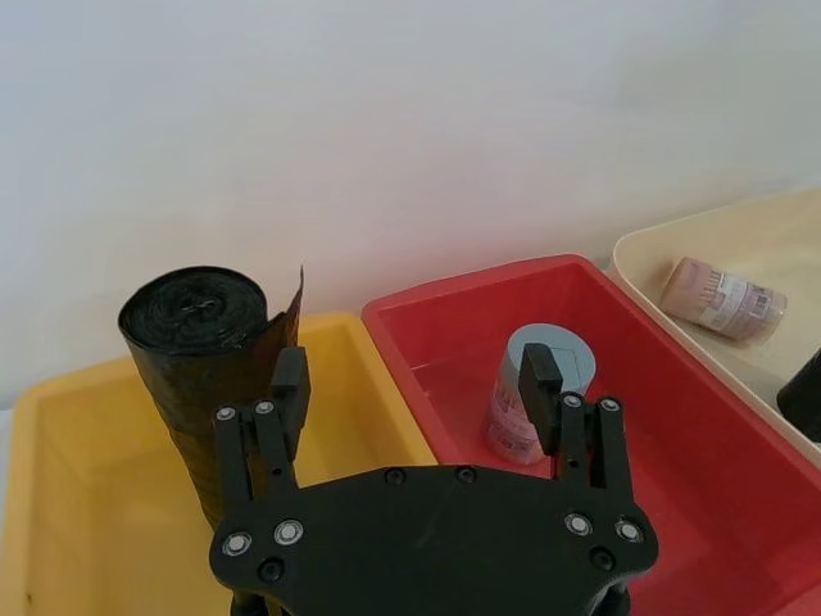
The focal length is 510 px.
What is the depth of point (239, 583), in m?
0.10
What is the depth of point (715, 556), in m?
0.31
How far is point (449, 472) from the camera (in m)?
0.12
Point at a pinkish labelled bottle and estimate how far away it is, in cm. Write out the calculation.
Pixel: (724, 299)
Edges: (669, 283), (777, 325)
Size in the image = sqrt((777 - 669)^2 + (325 - 283)^2) = 116 px
Physical size ≈ 9.7 cm
Depth = focal length * physical size / size in the image = 510 * 9.7 / 116 = 42.6 cm
